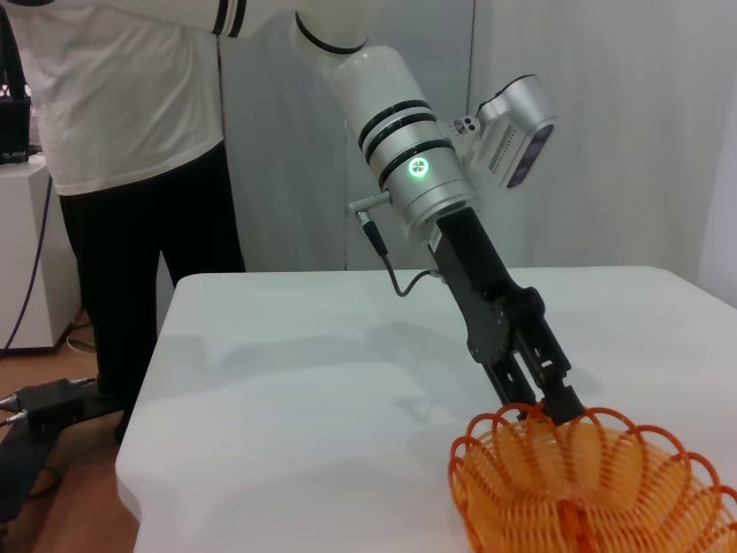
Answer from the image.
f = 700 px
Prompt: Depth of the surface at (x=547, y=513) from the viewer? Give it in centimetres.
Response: 39.3 cm

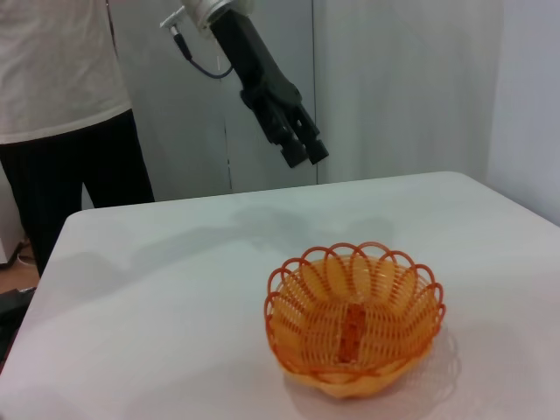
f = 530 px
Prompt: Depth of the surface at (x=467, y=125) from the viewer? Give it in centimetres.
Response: 111.0 cm

